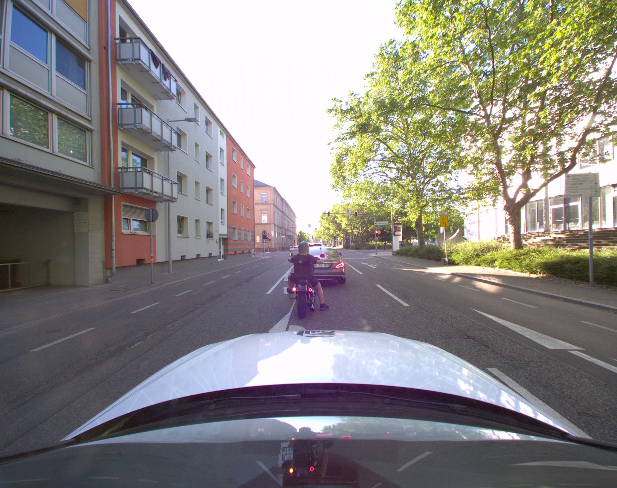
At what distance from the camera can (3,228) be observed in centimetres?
911

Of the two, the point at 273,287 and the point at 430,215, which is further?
the point at 430,215

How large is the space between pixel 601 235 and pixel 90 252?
84.8ft

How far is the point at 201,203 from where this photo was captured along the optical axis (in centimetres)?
1721

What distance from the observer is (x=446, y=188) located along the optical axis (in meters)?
20.6

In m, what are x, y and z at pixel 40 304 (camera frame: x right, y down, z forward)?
(-7.61, 1.69, 6.45)

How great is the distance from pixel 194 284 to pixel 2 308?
4.85 metres

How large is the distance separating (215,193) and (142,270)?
9890 mm

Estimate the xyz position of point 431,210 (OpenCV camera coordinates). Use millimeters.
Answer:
(11103, -2969, 21569)

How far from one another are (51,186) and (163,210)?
210 inches

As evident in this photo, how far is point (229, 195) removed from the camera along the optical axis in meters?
22.9

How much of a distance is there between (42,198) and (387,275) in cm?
1344

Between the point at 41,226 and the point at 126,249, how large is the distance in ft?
9.20

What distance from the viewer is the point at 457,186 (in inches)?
763

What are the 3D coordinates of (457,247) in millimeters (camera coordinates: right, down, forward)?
(9368, 308, 14909)

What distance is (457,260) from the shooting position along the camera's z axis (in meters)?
13.9

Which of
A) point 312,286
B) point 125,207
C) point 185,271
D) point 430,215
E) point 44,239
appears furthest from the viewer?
point 430,215

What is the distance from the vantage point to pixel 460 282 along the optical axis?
902cm

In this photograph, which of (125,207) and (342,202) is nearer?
(125,207)

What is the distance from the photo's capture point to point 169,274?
12495 mm

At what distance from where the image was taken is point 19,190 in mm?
7237

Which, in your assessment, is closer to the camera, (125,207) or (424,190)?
(125,207)

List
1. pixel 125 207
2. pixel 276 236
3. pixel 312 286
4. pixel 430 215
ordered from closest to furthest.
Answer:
pixel 312 286, pixel 125 207, pixel 430 215, pixel 276 236
